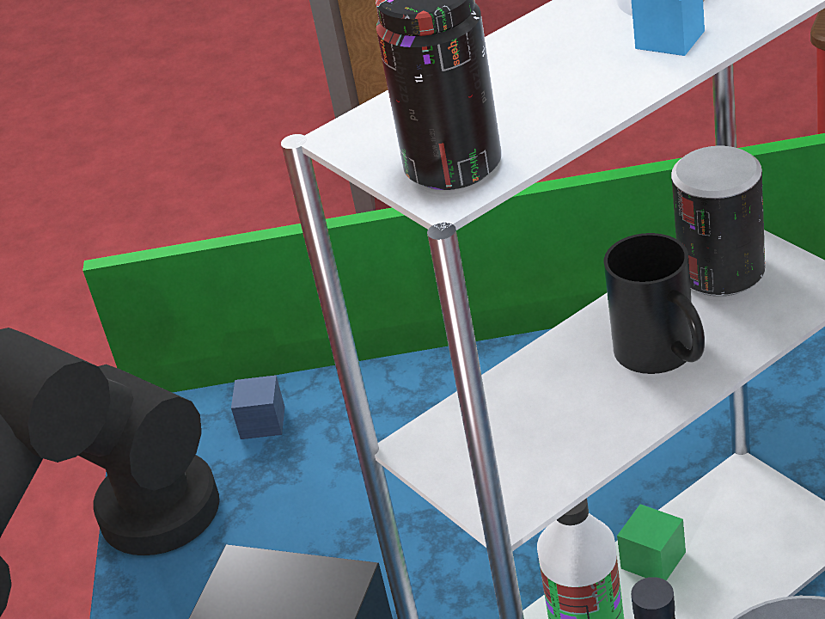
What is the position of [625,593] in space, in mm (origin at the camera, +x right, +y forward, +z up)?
(201, 1562, -268)

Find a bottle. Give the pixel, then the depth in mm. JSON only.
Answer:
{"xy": [580, 567], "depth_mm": 1430}

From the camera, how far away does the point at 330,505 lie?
1.725m

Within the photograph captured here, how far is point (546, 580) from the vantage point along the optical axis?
1.460 m

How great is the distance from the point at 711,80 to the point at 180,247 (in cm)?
228.5

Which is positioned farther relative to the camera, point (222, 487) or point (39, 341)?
point (222, 487)

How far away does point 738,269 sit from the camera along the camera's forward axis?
4.570ft

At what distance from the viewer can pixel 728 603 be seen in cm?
153.2

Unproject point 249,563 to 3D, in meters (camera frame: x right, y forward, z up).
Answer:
(-0.153, 1.550, -0.238)

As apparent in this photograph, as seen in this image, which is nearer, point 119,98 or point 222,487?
point 222,487

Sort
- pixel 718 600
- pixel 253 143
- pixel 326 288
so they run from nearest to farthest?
1. pixel 326 288
2. pixel 718 600
3. pixel 253 143

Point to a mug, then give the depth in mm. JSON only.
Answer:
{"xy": [651, 309], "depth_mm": 1309}

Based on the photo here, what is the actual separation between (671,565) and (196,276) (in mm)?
680

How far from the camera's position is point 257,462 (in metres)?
1.796

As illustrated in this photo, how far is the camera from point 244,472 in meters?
1.786

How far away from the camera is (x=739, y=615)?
1.407m

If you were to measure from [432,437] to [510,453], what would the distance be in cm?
6.9

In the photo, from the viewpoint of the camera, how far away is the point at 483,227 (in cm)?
192.2

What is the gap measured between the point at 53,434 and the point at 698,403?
1.957 ft
